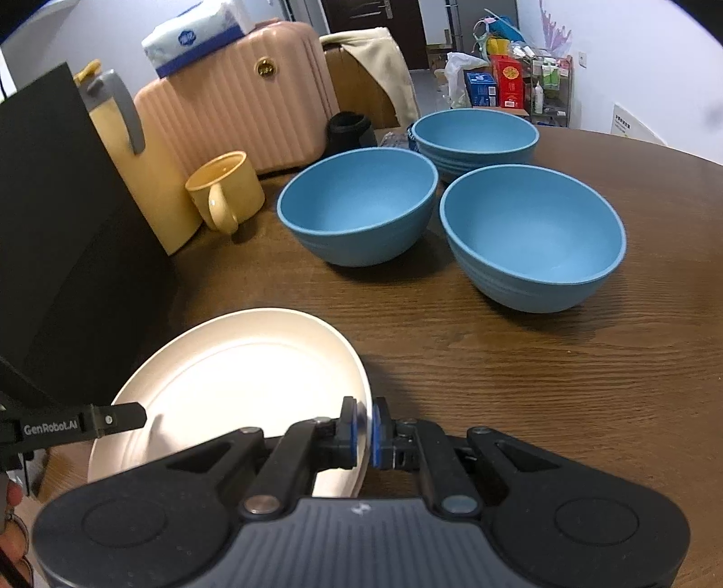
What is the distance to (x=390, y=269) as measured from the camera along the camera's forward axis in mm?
311

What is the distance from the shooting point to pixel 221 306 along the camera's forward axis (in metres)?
0.33

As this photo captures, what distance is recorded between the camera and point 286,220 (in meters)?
0.27

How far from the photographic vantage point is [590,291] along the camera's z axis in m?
0.19

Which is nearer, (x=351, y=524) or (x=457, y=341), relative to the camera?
(x=351, y=524)

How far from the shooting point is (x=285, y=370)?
19.8cm

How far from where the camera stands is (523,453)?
74 mm

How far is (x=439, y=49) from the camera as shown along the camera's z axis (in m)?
3.10

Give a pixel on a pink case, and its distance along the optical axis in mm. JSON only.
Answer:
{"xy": [239, 113], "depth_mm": 385}

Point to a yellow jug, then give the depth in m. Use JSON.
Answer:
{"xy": [144, 172], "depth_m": 0.325}

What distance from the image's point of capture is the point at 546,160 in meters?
0.38

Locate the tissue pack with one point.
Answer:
(194, 33)

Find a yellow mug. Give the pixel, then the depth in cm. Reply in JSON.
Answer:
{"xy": [225, 190], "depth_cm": 37.2}

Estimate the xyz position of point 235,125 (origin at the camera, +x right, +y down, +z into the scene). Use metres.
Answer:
(-0.190, -0.288, 0.402)

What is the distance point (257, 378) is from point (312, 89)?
39.3 centimetres

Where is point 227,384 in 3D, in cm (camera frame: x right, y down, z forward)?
(-9.1, 4.0, 20.7)

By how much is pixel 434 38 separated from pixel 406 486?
4694 millimetres

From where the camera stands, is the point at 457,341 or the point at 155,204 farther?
the point at 155,204

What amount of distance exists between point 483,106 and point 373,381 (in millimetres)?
1825

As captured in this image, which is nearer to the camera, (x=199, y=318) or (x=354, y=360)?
(x=354, y=360)

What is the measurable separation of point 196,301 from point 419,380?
0.859ft
